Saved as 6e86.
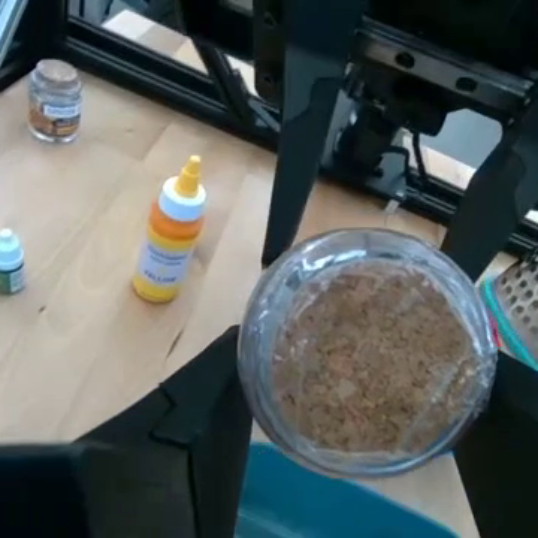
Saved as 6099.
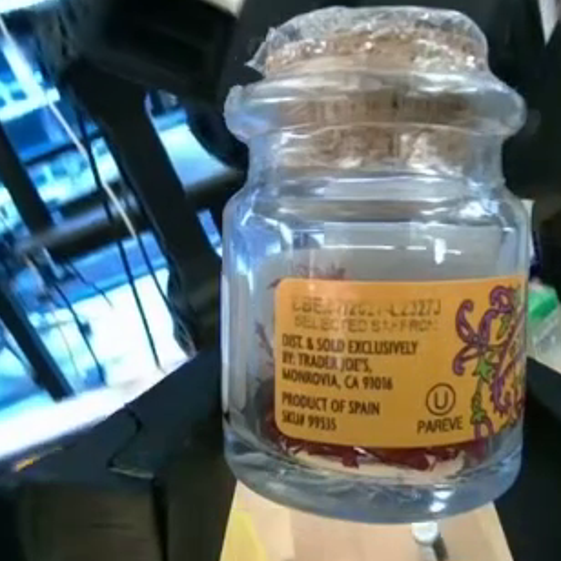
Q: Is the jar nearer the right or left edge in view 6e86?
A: Left.
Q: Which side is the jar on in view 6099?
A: Right.
